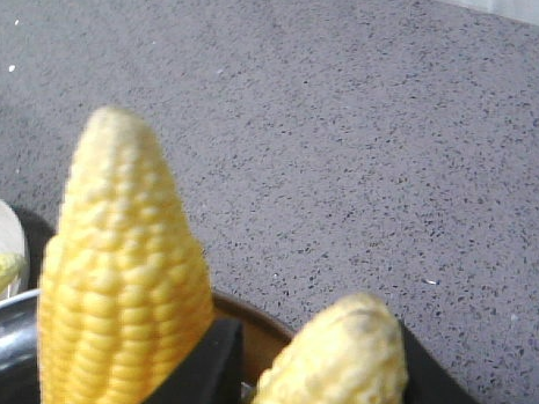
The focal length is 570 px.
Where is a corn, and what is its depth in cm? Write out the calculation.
Position in the image: (126, 299)
Edge pixels: (41, 287), (210, 287)
Apparent span = 210 − 41 = 169 px
True span ≈ 4.0 cm
Distance = focal length × true span / apparent span = 570 × 4.0 / 169 = 13.5 cm
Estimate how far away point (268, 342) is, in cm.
19.5
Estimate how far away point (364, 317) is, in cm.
9.7
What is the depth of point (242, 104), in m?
0.447
